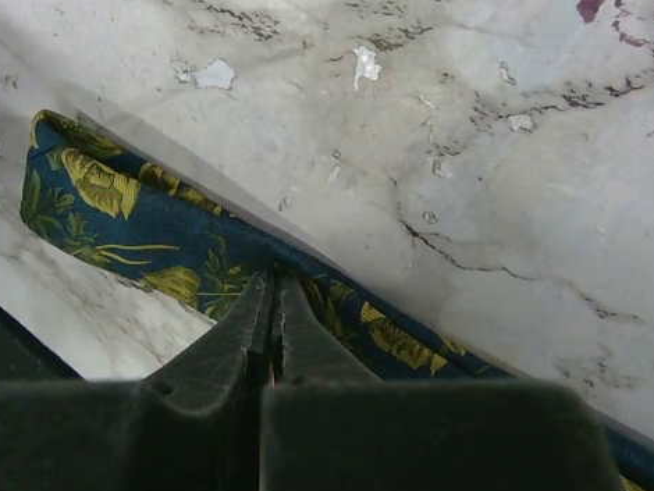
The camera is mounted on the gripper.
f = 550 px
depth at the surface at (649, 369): 121 millimetres
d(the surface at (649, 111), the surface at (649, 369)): 56 millimetres
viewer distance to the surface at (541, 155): 112 millimetres
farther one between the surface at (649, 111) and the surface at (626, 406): the surface at (626, 406)
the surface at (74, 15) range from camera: 149 millimetres
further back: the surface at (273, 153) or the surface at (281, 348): the surface at (273, 153)
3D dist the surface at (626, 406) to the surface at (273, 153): 102 millimetres
